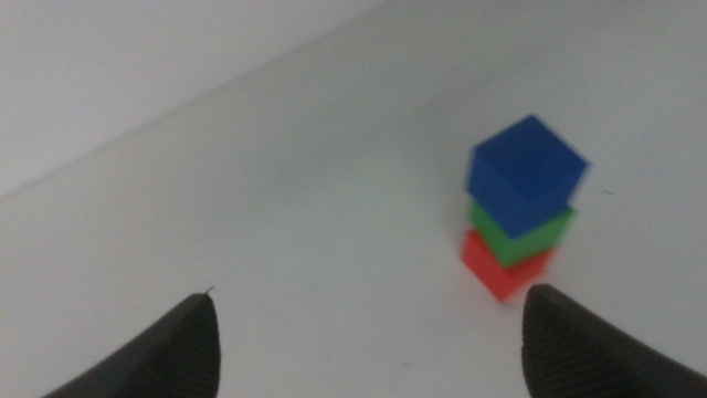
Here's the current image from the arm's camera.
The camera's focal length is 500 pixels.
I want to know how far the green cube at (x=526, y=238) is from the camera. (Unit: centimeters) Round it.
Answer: Around 35 cm.
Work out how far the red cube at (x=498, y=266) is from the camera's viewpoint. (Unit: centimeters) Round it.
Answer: Around 39 cm.
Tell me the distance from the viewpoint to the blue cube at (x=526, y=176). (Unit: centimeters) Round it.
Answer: Around 31 cm.
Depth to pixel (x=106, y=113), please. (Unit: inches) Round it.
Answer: Around 21 in.
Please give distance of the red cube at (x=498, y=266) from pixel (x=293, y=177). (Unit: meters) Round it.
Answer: Around 0.24 m.
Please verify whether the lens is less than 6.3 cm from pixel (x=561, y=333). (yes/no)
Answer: No.
